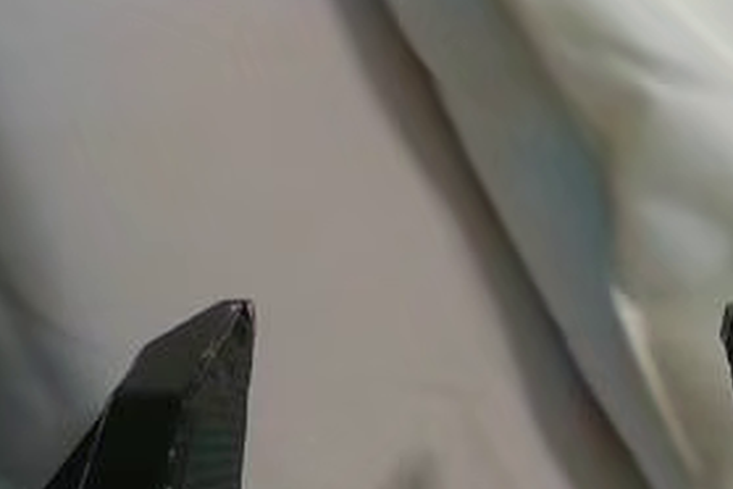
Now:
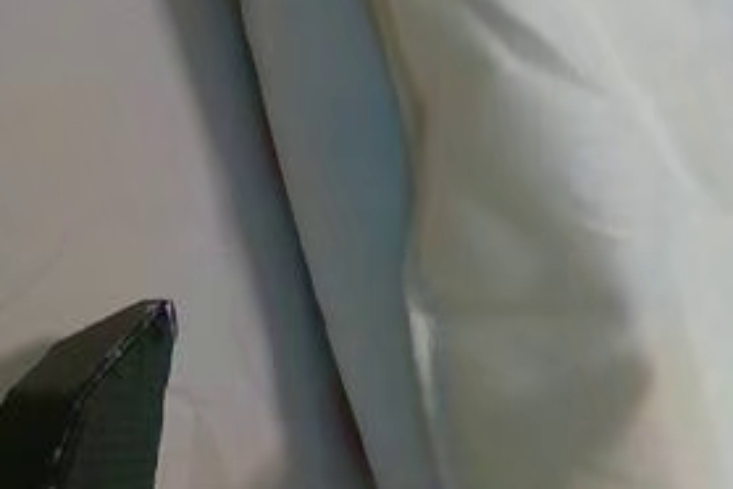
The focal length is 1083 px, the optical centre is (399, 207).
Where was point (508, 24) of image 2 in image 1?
[653, 57]
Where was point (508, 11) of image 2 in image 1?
[650, 46]
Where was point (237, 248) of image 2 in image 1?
[473, 277]
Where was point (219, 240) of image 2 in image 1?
[456, 274]
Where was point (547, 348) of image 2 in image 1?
out of view
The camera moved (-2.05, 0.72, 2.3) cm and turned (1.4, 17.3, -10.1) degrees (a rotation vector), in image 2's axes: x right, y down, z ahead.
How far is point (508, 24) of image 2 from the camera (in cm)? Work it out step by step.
Same point in image 1: (653, 57)
Lens distortion: small
Corrected for the turn = (653, 57) rotated by (-1.4, -17.3, 10.1) degrees = (342, 105)
Shift in x = 342 − 508 = -166 px
Pixels from centre = 342 − 399 = -57 px
Depth = (focal length × move right − pixels from centre × move ahead) ÷ shift = (1083 × (-2.05) − (-57) × 2.3) ÷ (-166) = (-2220.15 − (-131.1)) ÷ (-166) = -2089.05 ÷ (-166) = 12.6 cm
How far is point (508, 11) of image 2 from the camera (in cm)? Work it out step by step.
Same point in image 1: (650, 46)
Lens distortion: small
Corrected for the turn = (650, 46) rotated by (-1.4, -17.3, 10.1) degrees = (341, 94)
Shift in x = 341 − 508 = -167 px
Pixels from centre = 341 − 399 = -58 px
Depth = (focal length × move right − pixels from centre × move ahead) ÷ shift = (1083 × (-2.05) − (-58) × 2.3) ÷ (-167) = (-2220.15 − (-133.4)) ÷ (-167) = -2086.75 ÷ (-167) = 12.5 cm
